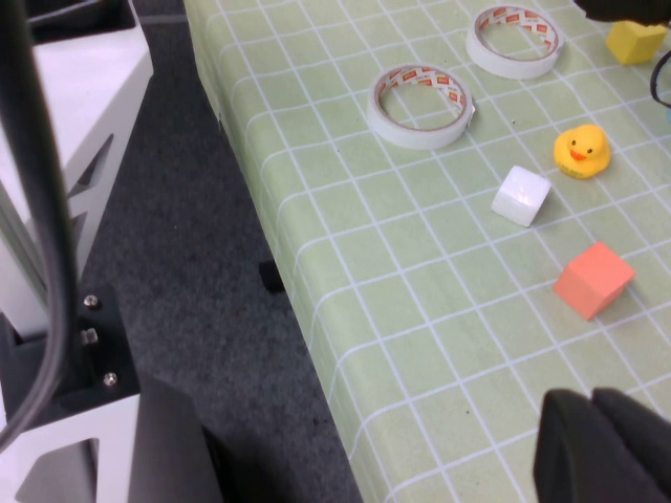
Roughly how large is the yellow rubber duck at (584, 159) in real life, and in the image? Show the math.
True size: about 4.4 cm
Edges: (572, 129), (591, 176)
Size in the image = sqrt((591 - 572)^2 + (176 - 129)^2) = 51 px
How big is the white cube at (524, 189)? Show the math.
True size: about 4.1 cm
Edges: (509, 218), (533, 172)
Size in the image = sqrt((533 - 509)^2 + (218 - 172)^2) = 52 px
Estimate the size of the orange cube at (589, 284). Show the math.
True size: about 5.0 cm
Edges: (570, 305), (617, 255)
Size in the image = sqrt((617 - 570)^2 + (305 - 255)^2) = 69 px
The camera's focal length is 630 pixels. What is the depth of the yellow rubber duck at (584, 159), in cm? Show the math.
Distance = focal length * true size / size in the image = 630 * 4.4 / 51 = 54.4 cm
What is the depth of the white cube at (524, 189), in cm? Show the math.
Distance = focal length * true size / size in the image = 630 * 4.1 / 52 = 49.7 cm
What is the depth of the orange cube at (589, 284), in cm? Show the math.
Distance = focal length * true size / size in the image = 630 * 5.0 / 69 = 45.7 cm
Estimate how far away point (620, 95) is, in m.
0.609
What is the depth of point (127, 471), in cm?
40.4
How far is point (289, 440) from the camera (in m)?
1.098
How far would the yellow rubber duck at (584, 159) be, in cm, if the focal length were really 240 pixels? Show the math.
Distance = focal length * true size / size in the image = 240 * 4.4 / 51 = 20.7 cm
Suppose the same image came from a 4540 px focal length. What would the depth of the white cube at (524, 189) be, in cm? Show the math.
Distance = focal length * true size / size in the image = 4540 * 4.1 / 52 = 358.0 cm
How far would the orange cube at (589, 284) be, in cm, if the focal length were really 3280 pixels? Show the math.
Distance = focal length * true size / size in the image = 3280 * 5.0 / 69 = 237.7 cm
